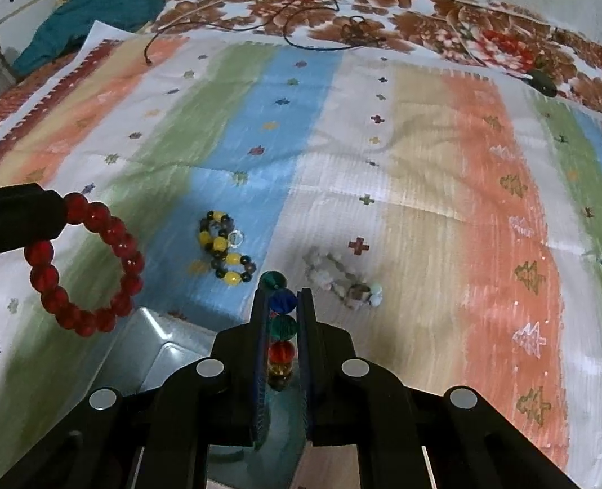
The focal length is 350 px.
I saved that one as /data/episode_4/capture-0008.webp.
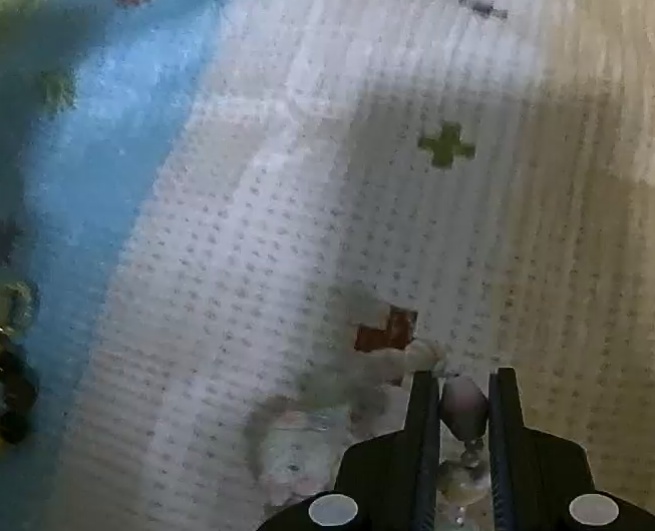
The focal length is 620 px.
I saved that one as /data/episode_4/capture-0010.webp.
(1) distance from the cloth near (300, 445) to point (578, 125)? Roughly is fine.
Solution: about 118 mm
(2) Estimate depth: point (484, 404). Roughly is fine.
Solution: about 118 mm
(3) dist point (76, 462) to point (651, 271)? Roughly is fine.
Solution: about 165 mm
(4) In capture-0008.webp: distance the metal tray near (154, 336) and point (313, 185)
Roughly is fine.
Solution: about 228 mm
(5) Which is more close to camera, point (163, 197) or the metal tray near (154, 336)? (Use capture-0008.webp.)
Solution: the metal tray near (154, 336)
